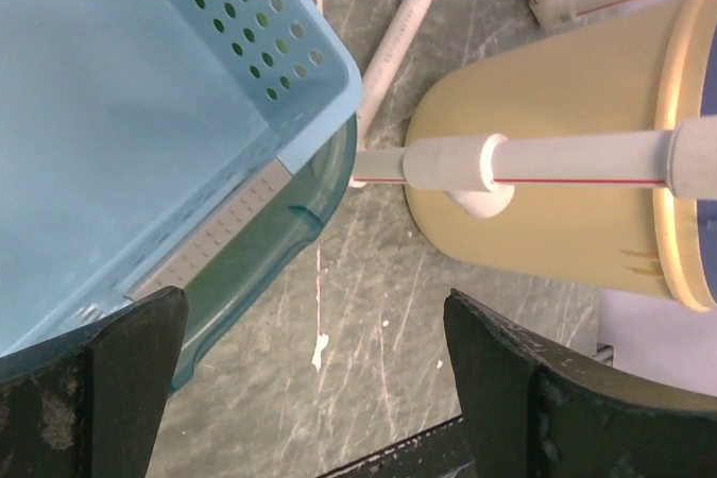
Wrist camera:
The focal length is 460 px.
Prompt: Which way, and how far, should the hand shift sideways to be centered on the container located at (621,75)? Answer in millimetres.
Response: 187 mm to the right

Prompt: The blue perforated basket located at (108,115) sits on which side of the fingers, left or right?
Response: left

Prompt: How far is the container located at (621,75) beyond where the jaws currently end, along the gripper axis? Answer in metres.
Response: 0.183 m

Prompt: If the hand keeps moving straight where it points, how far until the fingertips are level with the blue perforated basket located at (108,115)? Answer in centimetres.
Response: 12.2 cm

